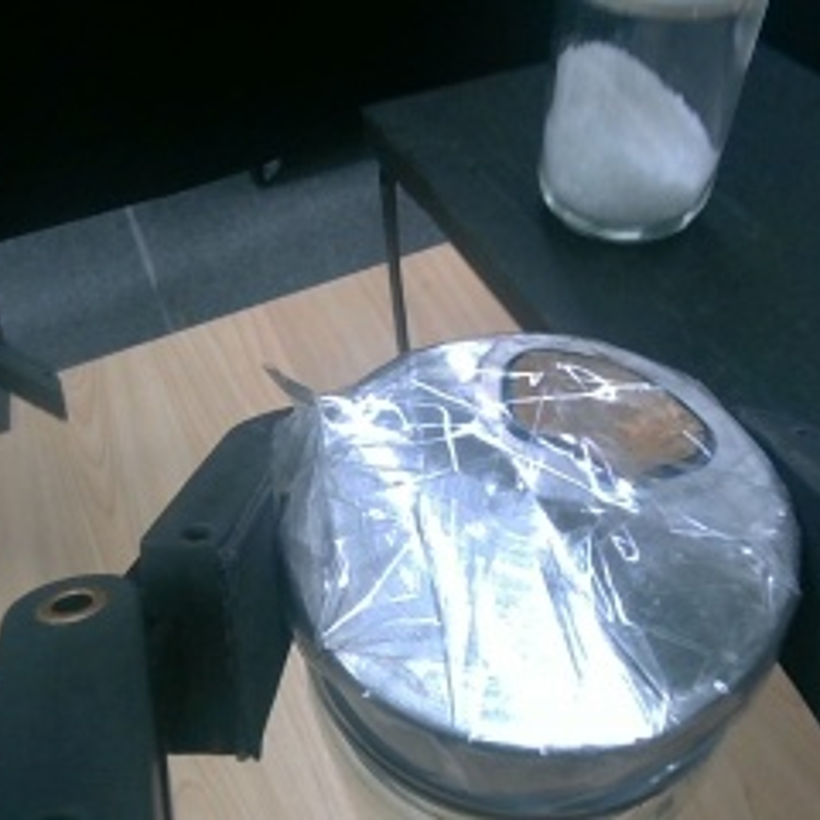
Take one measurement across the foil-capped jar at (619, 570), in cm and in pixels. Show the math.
Real size ≈ 5.4 cm
Opposite edges: (289, 584), (798, 563)
Size in the image = √((798 − 289)² + (584 − 563)²) = 509 px
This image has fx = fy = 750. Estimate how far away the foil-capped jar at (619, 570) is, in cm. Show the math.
Depth = focal length × real size / size in the image = 750 × 5.4 / 509 = 8.0 cm
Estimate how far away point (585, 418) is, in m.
0.090
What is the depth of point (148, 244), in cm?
166.5
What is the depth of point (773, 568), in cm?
7.7
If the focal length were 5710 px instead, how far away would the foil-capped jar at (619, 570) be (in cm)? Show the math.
Depth = focal length × real size / size in the image = 5710 × 5.4 / 509 = 60.6 cm
